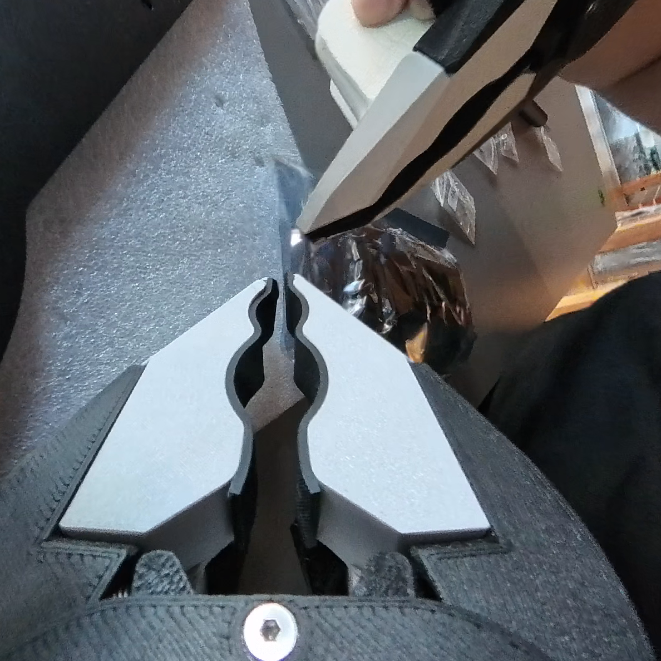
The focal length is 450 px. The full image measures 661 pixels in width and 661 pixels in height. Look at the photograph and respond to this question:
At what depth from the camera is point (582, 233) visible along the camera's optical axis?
0.61 metres

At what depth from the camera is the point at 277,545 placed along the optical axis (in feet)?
0.48

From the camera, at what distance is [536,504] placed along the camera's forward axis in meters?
0.07

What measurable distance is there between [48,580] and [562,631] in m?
0.07

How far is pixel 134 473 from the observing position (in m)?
0.07

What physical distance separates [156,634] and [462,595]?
0.123 feet

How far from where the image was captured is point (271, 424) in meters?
0.15

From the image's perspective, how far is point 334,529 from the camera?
2.84 inches

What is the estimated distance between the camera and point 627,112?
1.208 ft

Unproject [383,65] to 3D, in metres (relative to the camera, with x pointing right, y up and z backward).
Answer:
(0.015, 0.083, -0.141)

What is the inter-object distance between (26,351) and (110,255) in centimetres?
3.4

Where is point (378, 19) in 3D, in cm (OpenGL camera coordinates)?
(1.4, 9.7, -14.0)

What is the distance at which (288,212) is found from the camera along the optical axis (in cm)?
17.9

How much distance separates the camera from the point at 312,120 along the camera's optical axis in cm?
20.7

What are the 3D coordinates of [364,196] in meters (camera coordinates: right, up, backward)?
(0.010, 0.044, -0.150)
